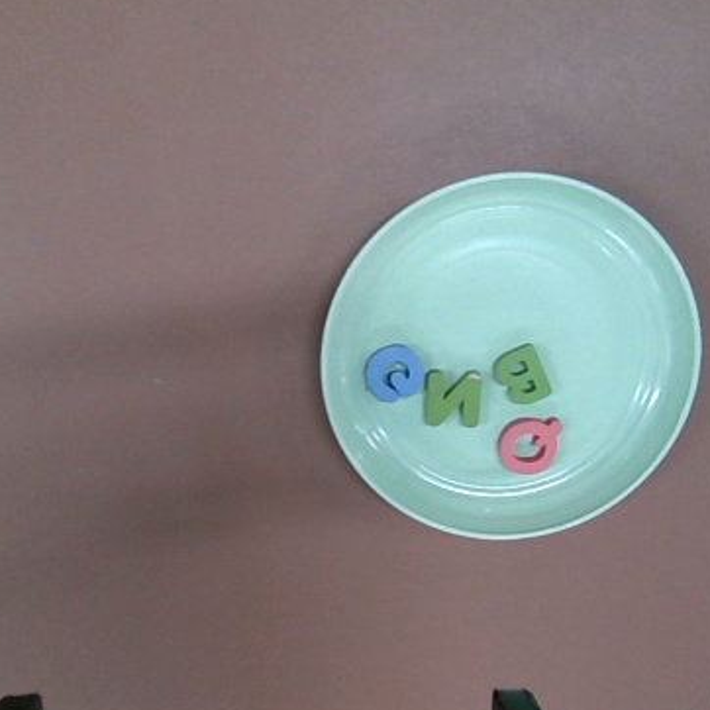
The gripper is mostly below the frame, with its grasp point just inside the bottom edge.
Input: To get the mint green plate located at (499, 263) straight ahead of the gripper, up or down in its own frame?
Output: The gripper should go up.
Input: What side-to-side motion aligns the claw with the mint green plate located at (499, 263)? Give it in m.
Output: About 0.110m to the right.
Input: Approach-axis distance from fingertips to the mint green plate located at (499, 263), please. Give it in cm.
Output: 25.6cm in the pointing direction.
